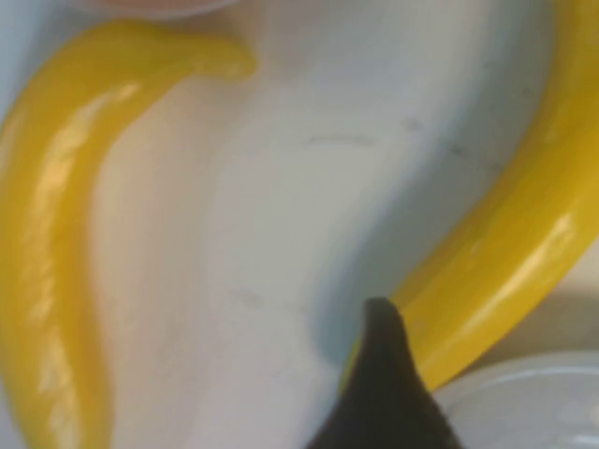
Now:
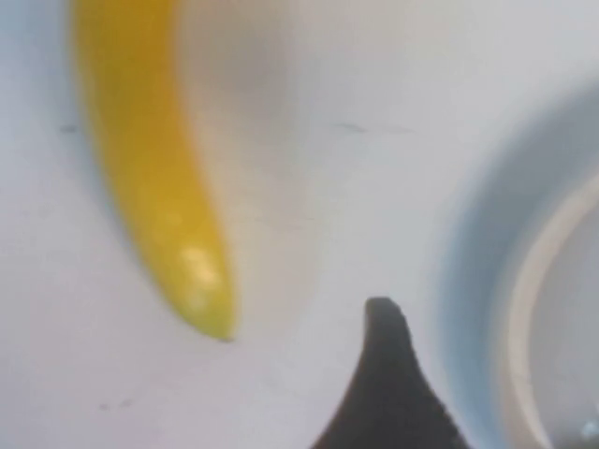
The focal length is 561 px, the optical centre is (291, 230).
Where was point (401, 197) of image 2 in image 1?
[264, 343]
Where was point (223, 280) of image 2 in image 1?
[81, 412]
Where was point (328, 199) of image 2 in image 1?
[195, 336]
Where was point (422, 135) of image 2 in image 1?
[285, 287]
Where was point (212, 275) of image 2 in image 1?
[70, 409]
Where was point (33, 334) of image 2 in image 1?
out of view
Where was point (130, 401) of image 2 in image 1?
out of view
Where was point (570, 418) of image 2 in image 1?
out of view
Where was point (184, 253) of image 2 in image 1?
[42, 388]
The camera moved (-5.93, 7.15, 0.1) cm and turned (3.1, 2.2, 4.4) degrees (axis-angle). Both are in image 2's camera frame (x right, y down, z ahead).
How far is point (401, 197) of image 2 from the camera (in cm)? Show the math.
Same point in image 1: (264, 343)
Lens distortion: small
With the camera's turn undone = (264, 343) rotated by (-3.1, -2.2, -4.4) degrees = (252, 378)
Shift in y = 378 − 197 = 181 px
Pixels from centre = 378 − 230 = 148 px
Depth = (focal length × move down − pixels from centre × move ahead) / shift = (561 × 7.15 − 148 × 0.1) / 181 = (4011.15 − 14.8) / 181 = 3996.35 / 181 = 22.1 cm
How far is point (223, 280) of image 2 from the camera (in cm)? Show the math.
Same point in image 1: (81, 412)
Lens distortion: small
With the camera's turn undone = (81, 412) rotated by (-3.1, -2.2, -4.4) degrees = (68, 466)
Shift in y = 466 − 280 = 186 px
Pixels from centre = 466 − 230 = 236 px
Depth = (focal length × move down − pixels from centre × move ahead) / shift = (561 × 7.15 − 236 × 0.1) / 186 = (4011.15 − 23.6) / 186 = 3987.55 / 186 = 21.4 cm
